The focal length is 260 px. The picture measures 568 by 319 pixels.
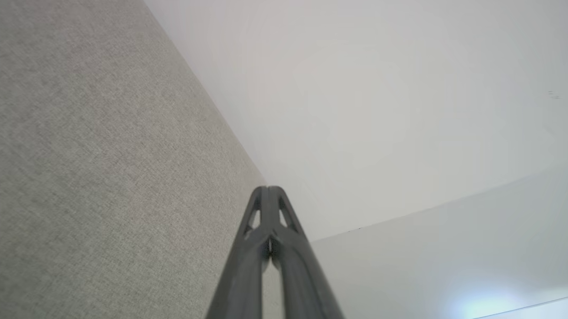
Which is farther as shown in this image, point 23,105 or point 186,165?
point 186,165

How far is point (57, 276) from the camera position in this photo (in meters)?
0.13

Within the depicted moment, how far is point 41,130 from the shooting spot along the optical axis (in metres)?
0.14

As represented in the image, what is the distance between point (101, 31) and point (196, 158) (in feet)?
0.49

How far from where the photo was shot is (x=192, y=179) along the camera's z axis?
0.26m

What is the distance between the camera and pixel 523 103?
49.3 centimetres

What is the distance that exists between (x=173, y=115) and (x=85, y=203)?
5.65 inches

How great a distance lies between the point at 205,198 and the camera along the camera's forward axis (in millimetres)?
266

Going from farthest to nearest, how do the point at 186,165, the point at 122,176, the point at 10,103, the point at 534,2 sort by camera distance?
1. the point at 534,2
2. the point at 186,165
3. the point at 122,176
4. the point at 10,103

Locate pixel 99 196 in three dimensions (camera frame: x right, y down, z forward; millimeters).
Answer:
(-122, 24, 164)

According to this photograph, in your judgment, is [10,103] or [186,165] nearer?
[10,103]

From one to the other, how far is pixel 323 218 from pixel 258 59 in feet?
1.57

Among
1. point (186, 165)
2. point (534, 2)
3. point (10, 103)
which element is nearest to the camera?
point (10, 103)

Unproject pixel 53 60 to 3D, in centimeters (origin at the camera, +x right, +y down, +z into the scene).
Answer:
(-16.3, -7.0, 16.9)

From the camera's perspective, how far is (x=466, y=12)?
410 millimetres

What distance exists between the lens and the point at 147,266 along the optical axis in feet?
0.59

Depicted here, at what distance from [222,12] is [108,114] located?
359mm

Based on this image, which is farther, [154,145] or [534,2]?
[534,2]

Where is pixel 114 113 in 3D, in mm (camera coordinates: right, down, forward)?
(-137, -38, 200)

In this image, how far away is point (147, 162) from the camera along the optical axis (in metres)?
0.21

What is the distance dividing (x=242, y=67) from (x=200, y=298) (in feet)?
1.44

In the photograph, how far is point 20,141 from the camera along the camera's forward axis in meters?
0.13

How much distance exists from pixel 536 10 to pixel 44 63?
63.6 centimetres
